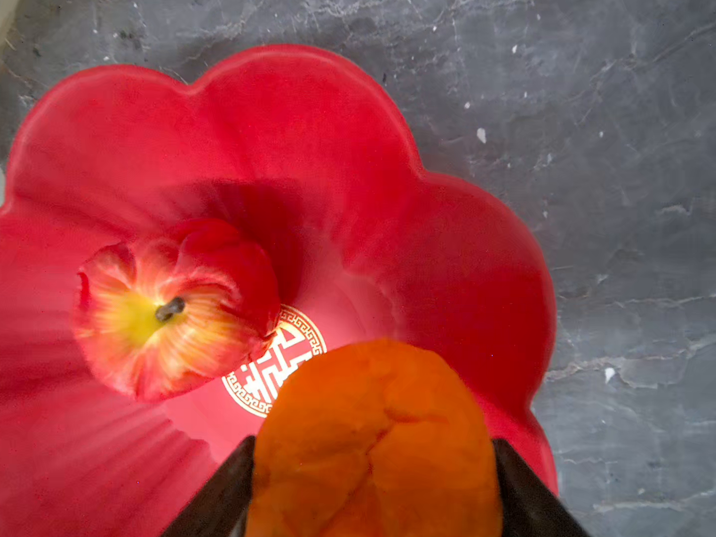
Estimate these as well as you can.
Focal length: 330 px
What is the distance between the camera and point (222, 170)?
156 millimeters.
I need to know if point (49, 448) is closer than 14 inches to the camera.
Yep.
